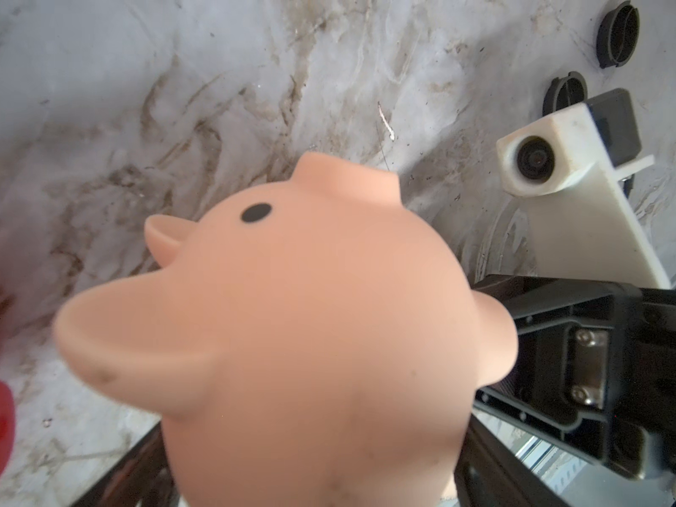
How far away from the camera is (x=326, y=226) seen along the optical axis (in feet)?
0.212

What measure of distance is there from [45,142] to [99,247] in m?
0.038

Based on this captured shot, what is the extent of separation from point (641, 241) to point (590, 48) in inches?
6.29

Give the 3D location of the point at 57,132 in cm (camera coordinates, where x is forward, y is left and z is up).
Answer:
(9.7, 10.1, 4.1)

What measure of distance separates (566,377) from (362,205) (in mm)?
111

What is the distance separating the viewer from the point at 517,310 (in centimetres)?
11.9

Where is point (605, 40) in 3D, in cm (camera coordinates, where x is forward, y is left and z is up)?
(21.0, -18.0, 13.5)

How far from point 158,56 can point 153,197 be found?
50mm

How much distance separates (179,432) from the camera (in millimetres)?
58

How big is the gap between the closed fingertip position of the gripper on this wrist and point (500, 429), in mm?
252

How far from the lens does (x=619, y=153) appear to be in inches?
5.29

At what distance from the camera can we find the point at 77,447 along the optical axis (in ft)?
0.387

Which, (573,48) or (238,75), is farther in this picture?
(573,48)

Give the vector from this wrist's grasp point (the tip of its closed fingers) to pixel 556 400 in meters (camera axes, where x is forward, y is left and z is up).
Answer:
(0.023, -0.092, -0.001)

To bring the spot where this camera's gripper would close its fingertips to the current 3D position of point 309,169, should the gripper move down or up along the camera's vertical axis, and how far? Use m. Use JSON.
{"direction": "up", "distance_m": 0.075}

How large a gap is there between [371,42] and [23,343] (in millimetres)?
194

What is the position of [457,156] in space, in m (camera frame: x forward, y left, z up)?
(0.181, -0.072, 0.055)

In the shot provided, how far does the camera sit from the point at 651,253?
127mm

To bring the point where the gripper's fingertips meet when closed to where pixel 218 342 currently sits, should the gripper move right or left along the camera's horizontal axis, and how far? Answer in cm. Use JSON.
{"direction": "left", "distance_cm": 1.7}

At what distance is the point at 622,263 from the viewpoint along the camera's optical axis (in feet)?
0.435

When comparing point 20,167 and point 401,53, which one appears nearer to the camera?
point 20,167

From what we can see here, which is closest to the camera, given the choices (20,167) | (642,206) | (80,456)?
(20,167)

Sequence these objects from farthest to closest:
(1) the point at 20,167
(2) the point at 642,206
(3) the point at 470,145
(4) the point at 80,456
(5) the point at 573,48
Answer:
(2) the point at 642,206, (5) the point at 573,48, (3) the point at 470,145, (4) the point at 80,456, (1) the point at 20,167

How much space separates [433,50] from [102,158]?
0.539 ft

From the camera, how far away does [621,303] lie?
0.367 feet

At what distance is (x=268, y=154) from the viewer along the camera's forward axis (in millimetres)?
131

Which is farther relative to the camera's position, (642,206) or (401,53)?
(642,206)
